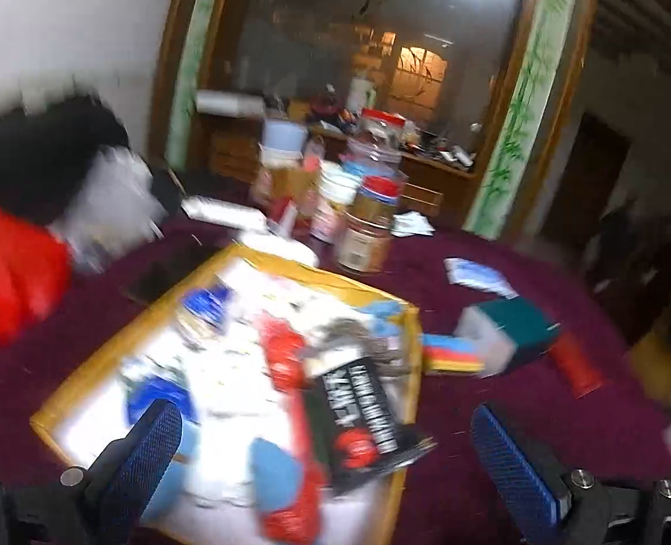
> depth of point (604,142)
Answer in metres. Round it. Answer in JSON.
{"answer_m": 3.49}
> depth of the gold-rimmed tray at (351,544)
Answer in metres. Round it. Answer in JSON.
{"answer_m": 0.18}
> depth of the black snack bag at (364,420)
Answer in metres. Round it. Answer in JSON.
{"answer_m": 0.21}
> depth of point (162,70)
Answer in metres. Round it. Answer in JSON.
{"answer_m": 1.29}
